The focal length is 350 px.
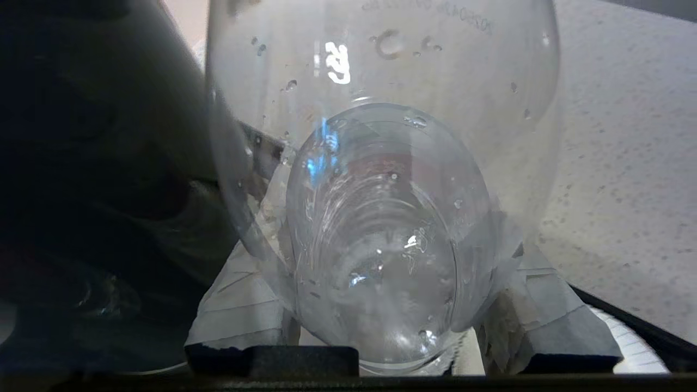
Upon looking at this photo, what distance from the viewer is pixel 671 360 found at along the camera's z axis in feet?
0.61

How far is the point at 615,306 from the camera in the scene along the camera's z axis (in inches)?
8.28

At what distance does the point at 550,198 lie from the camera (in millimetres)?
243

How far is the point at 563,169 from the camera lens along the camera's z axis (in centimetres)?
25.0
